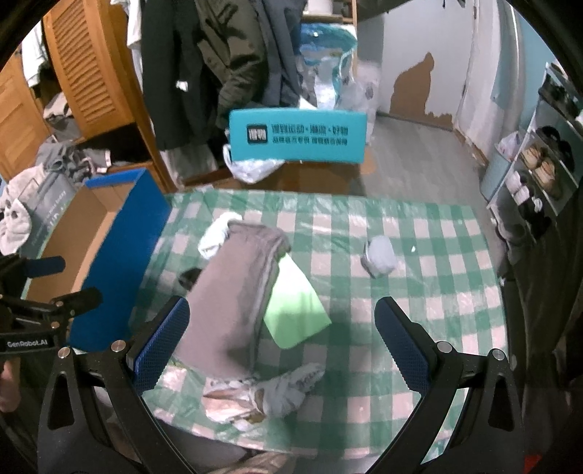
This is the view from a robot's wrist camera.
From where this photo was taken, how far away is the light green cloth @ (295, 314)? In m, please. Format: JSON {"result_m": 0.292}
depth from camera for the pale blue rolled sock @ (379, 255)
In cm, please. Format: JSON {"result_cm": 28.7}
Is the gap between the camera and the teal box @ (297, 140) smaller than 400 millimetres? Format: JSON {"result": false}
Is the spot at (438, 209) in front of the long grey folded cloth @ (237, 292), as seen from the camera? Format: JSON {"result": false}
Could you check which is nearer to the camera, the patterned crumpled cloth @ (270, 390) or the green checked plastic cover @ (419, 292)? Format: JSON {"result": "patterned crumpled cloth"}
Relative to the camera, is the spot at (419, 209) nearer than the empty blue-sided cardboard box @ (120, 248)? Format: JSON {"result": false}
